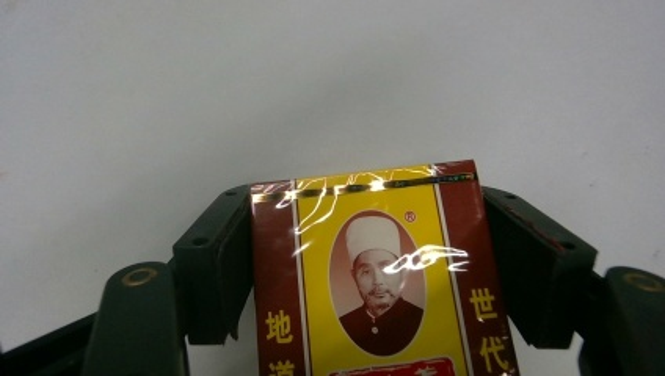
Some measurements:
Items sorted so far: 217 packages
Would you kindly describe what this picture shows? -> A shiny, plastic-wrapped package in maroon and yellow, with an oval portrait of a bearded man in a tall white hat and Chinese characters, sits between two black gripper fingers against a plain pale surface.
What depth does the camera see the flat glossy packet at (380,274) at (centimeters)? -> 7.2 centimeters.
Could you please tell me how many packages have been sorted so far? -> 217 packages
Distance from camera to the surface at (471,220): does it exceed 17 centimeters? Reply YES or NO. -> NO.
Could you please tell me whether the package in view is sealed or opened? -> It appears sealed.
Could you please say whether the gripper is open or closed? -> Open, with its fingers apart on either side of an item.
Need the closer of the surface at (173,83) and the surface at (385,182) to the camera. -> The surface at (385,182).
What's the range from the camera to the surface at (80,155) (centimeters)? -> 11.5 centimeters.
